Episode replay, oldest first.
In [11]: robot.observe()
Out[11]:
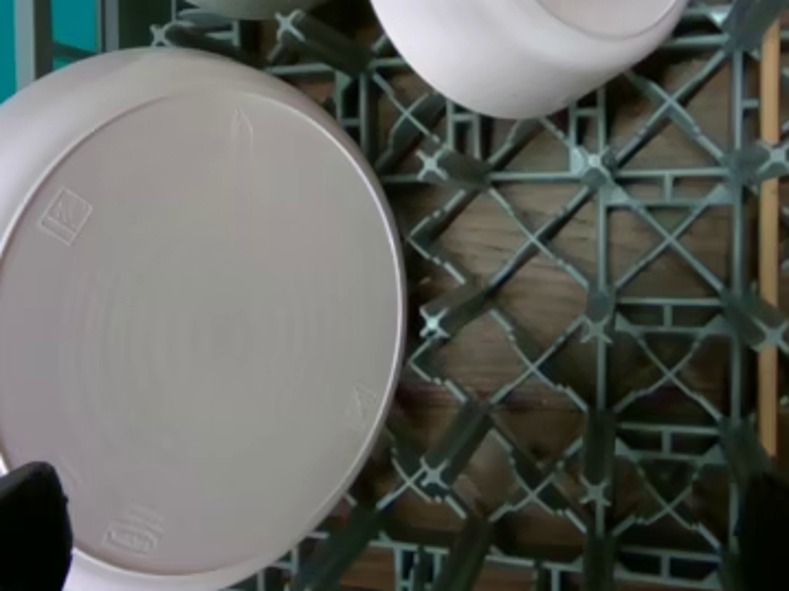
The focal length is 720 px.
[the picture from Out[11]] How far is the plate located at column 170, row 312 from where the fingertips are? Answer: About 5.5 inches from the plate located at column 170, row 312.
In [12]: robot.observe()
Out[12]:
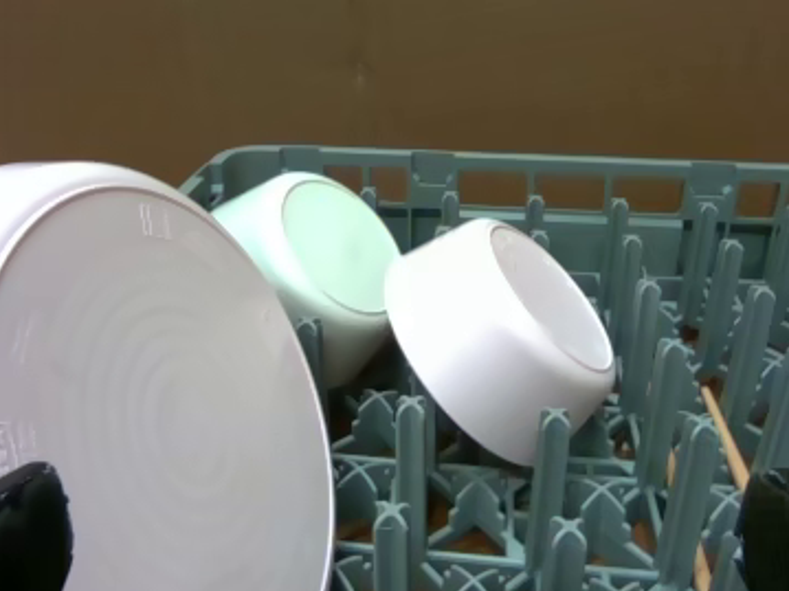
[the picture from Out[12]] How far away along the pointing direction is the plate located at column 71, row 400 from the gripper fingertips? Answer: 2.7 inches from the fingertips.
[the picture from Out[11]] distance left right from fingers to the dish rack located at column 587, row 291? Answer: Just about 3.0 inches to the right.
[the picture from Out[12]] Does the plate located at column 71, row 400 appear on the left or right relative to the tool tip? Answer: The plate located at column 71, row 400? left.
